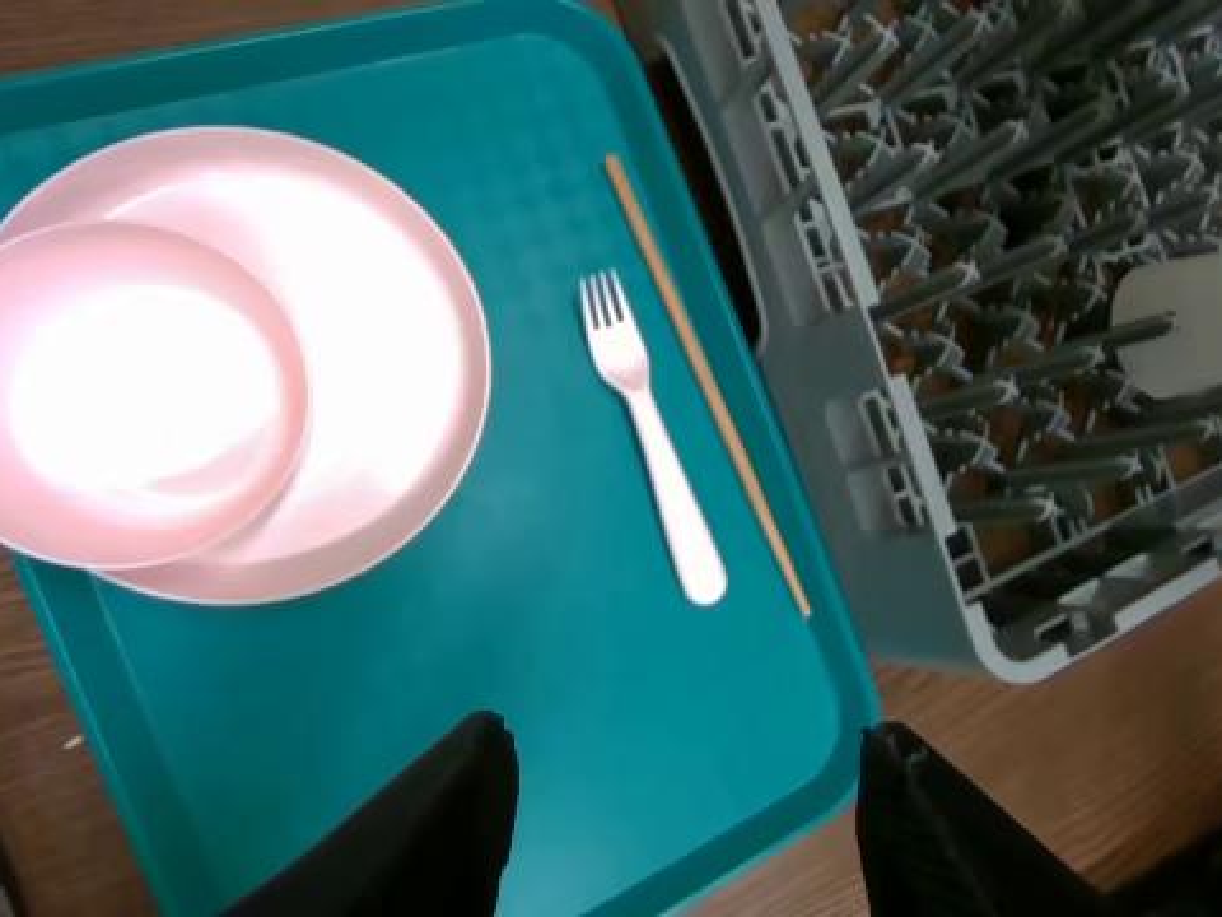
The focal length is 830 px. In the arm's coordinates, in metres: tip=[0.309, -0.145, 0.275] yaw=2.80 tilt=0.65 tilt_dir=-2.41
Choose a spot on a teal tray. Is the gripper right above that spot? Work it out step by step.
Teal tray: pixel (683, 709)
Where the gripper would land: (467, 600)
Offset right in the picture ≈ 0.099 m
Offset up in the picture ≈ -0.052 m
Picture right, in the arm's axes = (cos(yaw), sin(yaw)) = (cos(2.80), sin(2.80)) = (-0.942, 0.335)
Picture up, in the arm's axes = (-sin(yaw), cos(yaw)) = (-0.335, -0.942)
Move = offset right × picture right + offset up × picture up = 0.099 × (-0.942, 0.335) + (-0.052) × (-0.335, -0.942) = (-0.076, 0.082) m
New position = tip + move = (0.309, -0.145) + (-0.076, 0.082) = (0.233, -0.063) m
Distance to move = √((-0.076)² + 0.082²) = 0.112 m
Lined up (within 0.02 m)? 0.112 ≥ 0.02, so no
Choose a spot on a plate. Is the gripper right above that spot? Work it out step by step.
Plate: pixel (260, 192)
Where the gripper would land: (467, 600)
Offset right in the picture ≈ -0.088 m
Offset up in the picture ≈ 0.165 m
Picture right, in the arm's axes = (cos(yaw), sin(yaw)) = (cos(2.80), sin(2.80)) = (-0.942, 0.335)
Picture up, in the arm's axes = (-sin(yaw), cos(yaw)) = (-0.335, -0.942)
Move = offset right × picture right + offset up × picture up = -0.088 × (-0.942, 0.335) + 0.165 × (-0.335, -0.942) = (0.028, -0.185) m
New position = tip + move = (0.309, -0.145) + (0.028, -0.185) = (0.337, -0.330) m
Distance to move = √(0.028² + (-0.185)²) = 0.187 m
Lined up (within 0.02 m)? 0.187 ≥ 0.02, so no
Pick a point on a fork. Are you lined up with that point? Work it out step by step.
Fork: pixel (612, 327)
Where the gripper would land: (467, 600)
Offset right in the picture ≈ 0.060 m
Offset up in the picture ≈ 0.123 m
Picture right, in the arm's axes = (cos(yaw), sin(yaw)) = (cos(2.80), sin(2.80)) = (-0.942, 0.335)
Picture up, in the arm's axes = (-sin(yaw), cos(yaw)) = (-0.335, -0.942)
Move = offset right × picture right + offset up × picture up = 0.060 × (-0.942, 0.335) + 0.123 × (-0.335, -0.942) = (-0.098, -0.096) m
New position = tip + move = (0.309, -0.145) + (-0.098, -0.096) = (0.211, -0.241) m
Distance to move = √((-0.098)² + (-0.096)²) = 0.137 m
Lined up (within 0.02 m)? 0.137 ≥ 0.02, so no
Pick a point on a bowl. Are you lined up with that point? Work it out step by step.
Bowl: pixel (108, 398)
Where the gripper would land: (467, 600)
Offset right in the picture ≈ -0.137 m
Offset up in the picture ≈ 0.078 m
Picture right, in the arm's axes = (cos(yaw), sin(yaw)) = (cos(2.80), sin(2.80)) = (-0.942, 0.335)
Picture up, in the arm's axes = (-sin(yaw), cos(yaw)) = (-0.335, -0.942)
Move = offset right × picture right + offset up × picture up = -0.137 × (-0.942, 0.335) + 0.078 × (-0.335, -0.942) = (0.103, -0.119) m
New position = tip + move = (0.309, -0.145) + (0.103, -0.119) = (0.412, -0.264) m
Distance to move = √(0.103² + (-0.119)²) = 0.157 m
Lined up (within 0.02 m)? 0.157 ≥ 0.02, so no
